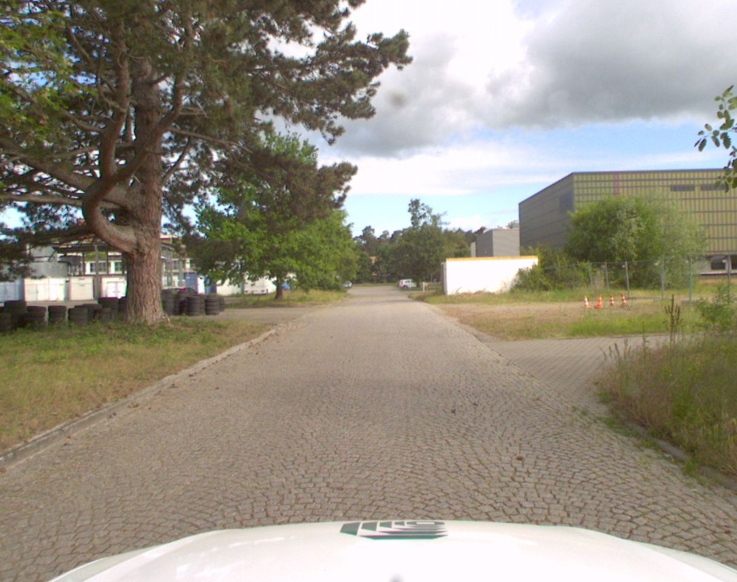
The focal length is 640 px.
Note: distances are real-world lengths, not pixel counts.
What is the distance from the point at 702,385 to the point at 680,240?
38028 millimetres

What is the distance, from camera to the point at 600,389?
833 cm

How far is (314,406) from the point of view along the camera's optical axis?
778 cm

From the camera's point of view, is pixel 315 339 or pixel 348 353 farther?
pixel 315 339

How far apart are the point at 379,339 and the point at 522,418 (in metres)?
9.49

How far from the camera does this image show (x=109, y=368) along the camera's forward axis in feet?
33.7

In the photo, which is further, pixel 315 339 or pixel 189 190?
pixel 189 190

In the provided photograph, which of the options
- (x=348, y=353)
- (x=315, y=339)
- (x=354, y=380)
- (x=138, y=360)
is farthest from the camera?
(x=315, y=339)

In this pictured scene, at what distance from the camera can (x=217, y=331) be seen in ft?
57.3

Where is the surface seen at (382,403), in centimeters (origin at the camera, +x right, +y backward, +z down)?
(19, -786, 137)

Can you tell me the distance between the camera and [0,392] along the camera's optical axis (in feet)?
25.0

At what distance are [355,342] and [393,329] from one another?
376 centimetres

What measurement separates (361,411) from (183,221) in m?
17.3

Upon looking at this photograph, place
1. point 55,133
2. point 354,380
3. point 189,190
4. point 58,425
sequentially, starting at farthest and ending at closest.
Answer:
point 189,190, point 354,380, point 55,133, point 58,425

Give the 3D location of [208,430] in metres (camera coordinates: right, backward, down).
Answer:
(-1.68, -6.81, 1.45)

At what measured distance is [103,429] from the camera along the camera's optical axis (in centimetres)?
731

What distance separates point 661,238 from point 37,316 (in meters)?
35.4

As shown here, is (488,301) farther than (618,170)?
No

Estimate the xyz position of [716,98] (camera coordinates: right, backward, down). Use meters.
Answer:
(3.23, -5.80, -1.76)

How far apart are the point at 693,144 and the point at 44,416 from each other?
23.6ft

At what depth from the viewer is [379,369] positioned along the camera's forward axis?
10.7 meters

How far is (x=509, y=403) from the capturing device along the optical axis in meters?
7.69

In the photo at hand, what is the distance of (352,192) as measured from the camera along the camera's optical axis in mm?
22056
